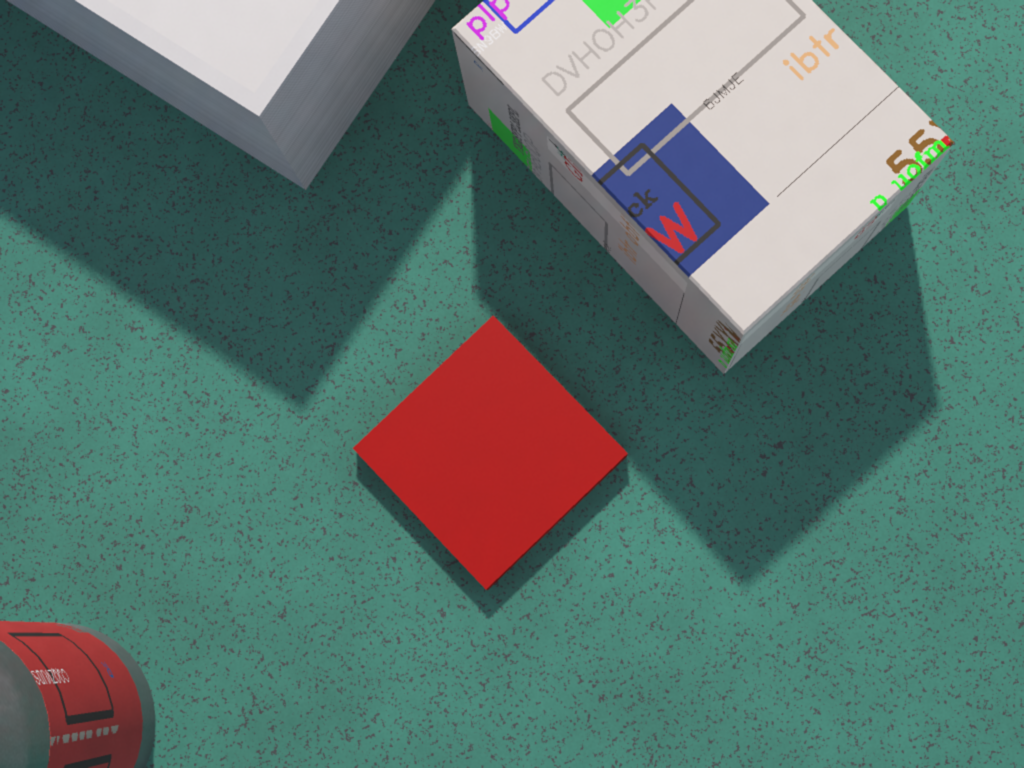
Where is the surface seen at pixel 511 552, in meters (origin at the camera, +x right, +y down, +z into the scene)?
(0.000, 0.050, 0.495)

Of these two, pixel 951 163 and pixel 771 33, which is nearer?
pixel 771 33

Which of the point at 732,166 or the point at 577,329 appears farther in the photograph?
the point at 577,329

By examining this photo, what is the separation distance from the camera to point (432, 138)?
0.525m

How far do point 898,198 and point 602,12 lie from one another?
0.097m

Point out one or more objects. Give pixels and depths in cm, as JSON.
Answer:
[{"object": "tile", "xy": [490, 452], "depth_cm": 50.0}]

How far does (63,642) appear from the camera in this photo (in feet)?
1.488

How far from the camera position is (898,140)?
449 millimetres

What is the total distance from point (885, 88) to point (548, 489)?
5.97 inches

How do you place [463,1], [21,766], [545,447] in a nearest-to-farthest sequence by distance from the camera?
[21,766]
[545,447]
[463,1]

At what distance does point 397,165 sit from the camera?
1.721ft

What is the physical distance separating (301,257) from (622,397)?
0.110 meters

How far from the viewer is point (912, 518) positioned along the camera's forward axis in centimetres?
50.0

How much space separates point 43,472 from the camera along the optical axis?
515 mm

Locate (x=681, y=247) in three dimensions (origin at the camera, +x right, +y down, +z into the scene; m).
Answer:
(0.046, -0.037, 0.447)

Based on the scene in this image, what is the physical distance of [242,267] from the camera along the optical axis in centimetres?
52.2

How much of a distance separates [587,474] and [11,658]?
178mm

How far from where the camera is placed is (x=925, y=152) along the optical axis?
0.448 metres
